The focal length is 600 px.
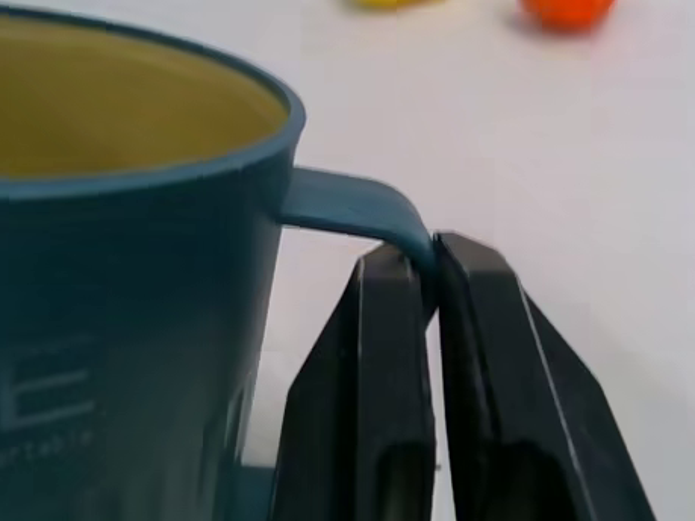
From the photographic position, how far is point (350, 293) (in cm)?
7.9

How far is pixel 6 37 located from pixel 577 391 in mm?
113

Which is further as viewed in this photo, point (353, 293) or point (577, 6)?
point (577, 6)

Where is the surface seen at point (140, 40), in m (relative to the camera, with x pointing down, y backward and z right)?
(-0.044, -0.119, -0.041)

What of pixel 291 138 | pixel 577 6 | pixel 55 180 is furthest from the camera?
pixel 577 6

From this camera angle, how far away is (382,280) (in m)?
0.078

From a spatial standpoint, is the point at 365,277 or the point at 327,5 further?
the point at 327,5

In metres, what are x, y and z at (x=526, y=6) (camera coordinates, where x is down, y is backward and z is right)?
(-0.170, -0.384, 0.119)

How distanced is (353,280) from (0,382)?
0.136 ft

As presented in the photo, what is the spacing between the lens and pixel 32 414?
0.229 feet

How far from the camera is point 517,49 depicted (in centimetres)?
37.5

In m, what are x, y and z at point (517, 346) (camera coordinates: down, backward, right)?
(0.010, -0.066, 0.019)

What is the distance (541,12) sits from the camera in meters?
0.377

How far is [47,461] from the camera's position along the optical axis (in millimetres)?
73

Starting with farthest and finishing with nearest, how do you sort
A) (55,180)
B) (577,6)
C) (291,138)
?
(577,6) → (291,138) → (55,180)

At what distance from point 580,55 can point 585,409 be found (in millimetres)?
354

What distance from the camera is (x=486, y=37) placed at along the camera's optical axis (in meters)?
0.393

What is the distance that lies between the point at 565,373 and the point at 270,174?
44mm

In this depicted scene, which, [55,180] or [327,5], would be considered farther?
[327,5]

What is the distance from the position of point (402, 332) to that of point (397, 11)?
0.419 m

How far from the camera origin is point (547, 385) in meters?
0.063

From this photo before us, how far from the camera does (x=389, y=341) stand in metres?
0.067
